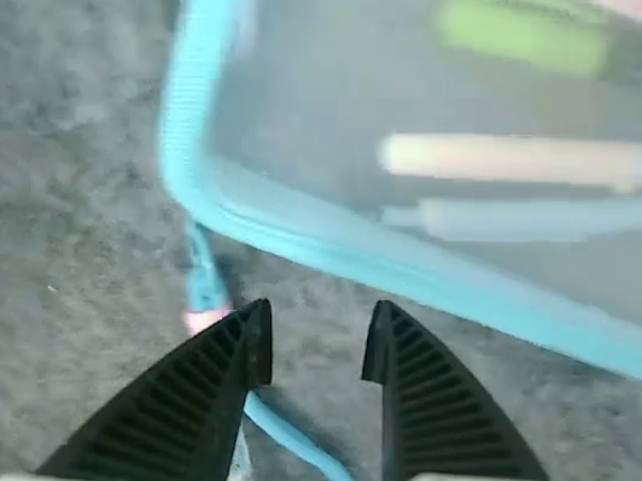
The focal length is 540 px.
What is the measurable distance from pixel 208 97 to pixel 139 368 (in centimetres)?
9.6

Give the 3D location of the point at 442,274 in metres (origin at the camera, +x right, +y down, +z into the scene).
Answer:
(0.038, 0.011, 0.172)

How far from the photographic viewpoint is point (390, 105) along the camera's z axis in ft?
0.492

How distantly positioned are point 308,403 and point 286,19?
127 millimetres

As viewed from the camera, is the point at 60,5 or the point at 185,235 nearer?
the point at 60,5

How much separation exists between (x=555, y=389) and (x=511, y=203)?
0.241 feet

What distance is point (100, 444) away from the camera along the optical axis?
8.4cm

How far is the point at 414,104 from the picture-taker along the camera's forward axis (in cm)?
15.0

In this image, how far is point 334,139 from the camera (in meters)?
0.153

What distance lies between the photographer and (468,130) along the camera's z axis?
0.504ft

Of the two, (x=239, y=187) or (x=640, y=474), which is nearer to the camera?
(x=239, y=187)

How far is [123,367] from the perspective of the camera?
0.185 meters

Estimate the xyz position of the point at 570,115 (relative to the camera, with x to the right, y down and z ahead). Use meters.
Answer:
(0.069, -0.035, 0.152)

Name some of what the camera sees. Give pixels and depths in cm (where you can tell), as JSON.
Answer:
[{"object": "green marker", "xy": [523, 28], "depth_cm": 14.2}, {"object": "pale blue pen", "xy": [515, 218], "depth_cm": 16.5}, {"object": "blue cord", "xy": [287, 432]}, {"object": "white pen", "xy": [515, 157], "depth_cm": 15.7}]

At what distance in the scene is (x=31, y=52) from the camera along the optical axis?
143 mm

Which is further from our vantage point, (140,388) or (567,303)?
(567,303)

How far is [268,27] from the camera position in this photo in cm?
14.1
